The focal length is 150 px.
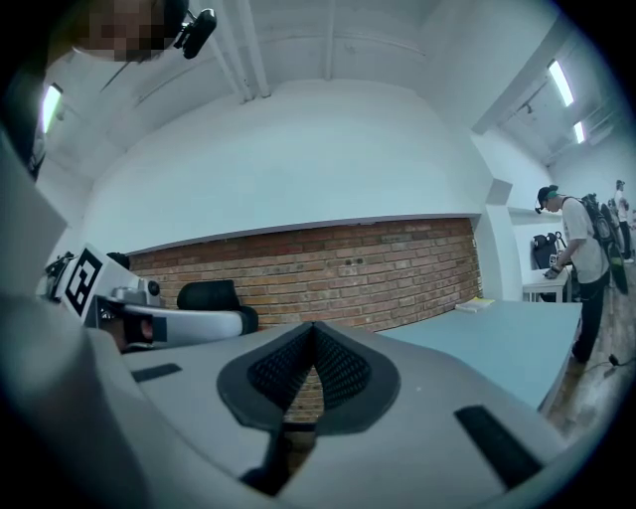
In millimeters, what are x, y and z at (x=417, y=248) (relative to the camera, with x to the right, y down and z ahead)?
(675, -15, 894)

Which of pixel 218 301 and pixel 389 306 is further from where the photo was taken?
pixel 389 306

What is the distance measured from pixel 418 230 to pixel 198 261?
1.547 m

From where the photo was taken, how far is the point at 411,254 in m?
0.886

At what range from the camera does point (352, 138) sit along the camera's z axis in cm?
88.0

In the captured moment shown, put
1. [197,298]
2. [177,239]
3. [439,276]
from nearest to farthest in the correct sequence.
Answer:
[197,298] < [177,239] < [439,276]

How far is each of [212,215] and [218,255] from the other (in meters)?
0.272

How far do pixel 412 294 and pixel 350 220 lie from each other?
2.042 ft

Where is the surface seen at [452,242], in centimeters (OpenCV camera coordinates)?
(101.6, -6.2, 89.8)

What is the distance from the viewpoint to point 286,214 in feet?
2.598

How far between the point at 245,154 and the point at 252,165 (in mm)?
128

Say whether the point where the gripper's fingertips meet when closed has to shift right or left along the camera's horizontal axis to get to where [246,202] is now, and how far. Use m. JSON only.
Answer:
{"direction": "left", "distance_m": 0.398}

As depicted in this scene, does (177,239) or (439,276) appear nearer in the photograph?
(177,239)

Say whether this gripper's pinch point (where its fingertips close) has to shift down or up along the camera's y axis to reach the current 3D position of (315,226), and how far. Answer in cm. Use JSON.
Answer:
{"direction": "up", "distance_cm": 18.9}

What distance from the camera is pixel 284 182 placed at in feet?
2.698

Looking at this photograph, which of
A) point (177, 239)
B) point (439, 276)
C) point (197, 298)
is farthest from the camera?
point (439, 276)

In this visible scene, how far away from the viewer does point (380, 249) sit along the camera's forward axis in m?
0.896

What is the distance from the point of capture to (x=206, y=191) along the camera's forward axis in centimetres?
82.2

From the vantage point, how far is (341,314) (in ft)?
2.729

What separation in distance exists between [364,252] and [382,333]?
50.3 centimetres

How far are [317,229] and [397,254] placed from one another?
53.8 centimetres

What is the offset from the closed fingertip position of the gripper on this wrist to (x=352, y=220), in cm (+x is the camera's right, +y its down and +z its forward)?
(20.4, -22.1, 70.7)

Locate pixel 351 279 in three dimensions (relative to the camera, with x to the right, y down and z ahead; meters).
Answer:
(0.204, 0.175, 0.867)

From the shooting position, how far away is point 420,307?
0.828 m

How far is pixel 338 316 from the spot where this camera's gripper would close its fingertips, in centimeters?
80.8

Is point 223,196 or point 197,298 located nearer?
point 197,298

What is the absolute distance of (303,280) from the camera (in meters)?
0.869
